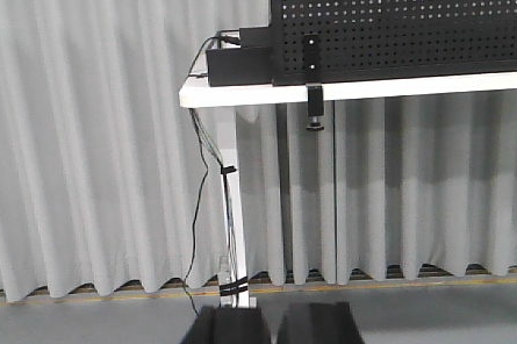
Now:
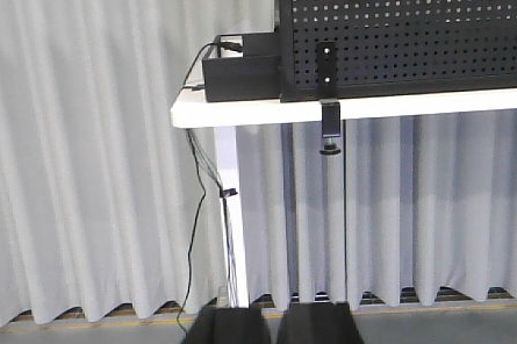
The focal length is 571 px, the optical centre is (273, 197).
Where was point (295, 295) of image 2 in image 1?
[290, 272]
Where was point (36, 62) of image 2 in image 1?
[54, 56]
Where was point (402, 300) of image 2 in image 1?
[388, 276]
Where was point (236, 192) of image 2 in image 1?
[235, 170]
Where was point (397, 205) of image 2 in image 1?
[382, 187]
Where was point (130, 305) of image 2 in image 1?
[138, 281]
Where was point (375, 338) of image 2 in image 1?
[362, 310]
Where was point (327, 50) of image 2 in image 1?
[311, 42]
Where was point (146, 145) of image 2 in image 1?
[153, 133]
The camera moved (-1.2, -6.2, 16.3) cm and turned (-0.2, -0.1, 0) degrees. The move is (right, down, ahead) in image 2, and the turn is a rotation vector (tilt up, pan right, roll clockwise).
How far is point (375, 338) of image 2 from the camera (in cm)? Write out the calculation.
Same point in image 1: (362, 310)
Lens distortion: small
Corrected for the turn = (362, 310) rotated by (0.2, 0.1, 0) degrees = (363, 308)
Parallax in y = 308 - 338 = -30 px
Pixels from centre = 308 - 197 = 111 px
Depth = (focal length * move down - pixels from centre * move ahead) / parallax = (571 * (-6.2) - 111 * 16.3) / (-30) = (-3540.2 - 1809.3) / (-30) = -5349.5 / (-30) = 178.3 cm
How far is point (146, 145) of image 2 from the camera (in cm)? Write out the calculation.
Same point in image 1: (153, 133)
Lens distortion: small
Corrected for the turn = (153, 133) rotated by (0.2, 0.1, 0) degrees = (154, 131)
Parallax in y = 131 - 145 = -14 px
Pixels from centre = 131 - 197 = -66 px
Depth = (focal length * move down - pixels from centre * move ahead) / parallax = (571 * (-6.2) - (-66) * 16.3) / (-14) = (-3540.2 - (-1075.8)) / (-14) = -2464.4 / (-14) = 176.0 cm
